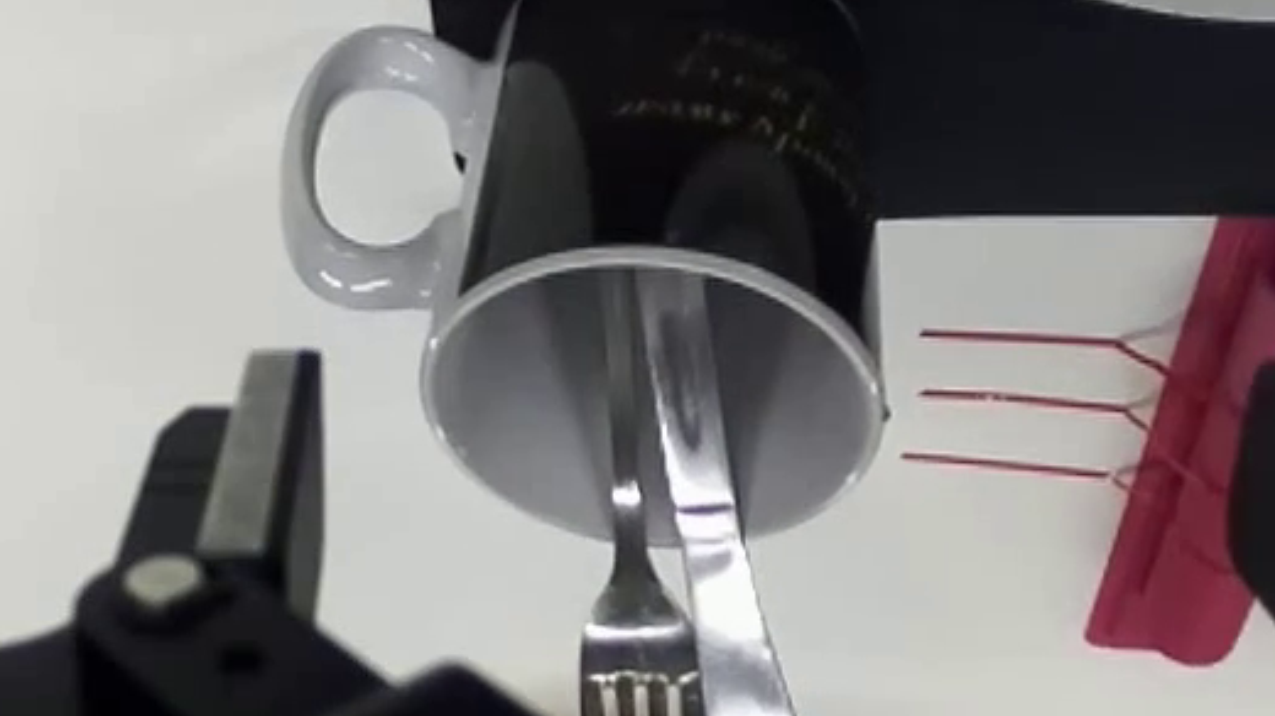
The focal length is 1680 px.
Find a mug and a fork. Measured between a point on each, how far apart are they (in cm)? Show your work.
Mug: at (658, 114), depth ≈ 31.7 cm
Fork: at (636, 646), depth ≈ 34.0 cm
Difference in the image plane ≈ 10.7 cm
Depth difference = 34.0 − 31.7 = 2.3 cm
Distance = √(difference in the image plane² + depth difference²) = √(10.7² + 2.3²) = 10.9 cm
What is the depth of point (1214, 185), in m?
0.395
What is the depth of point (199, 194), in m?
0.442
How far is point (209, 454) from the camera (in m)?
0.137
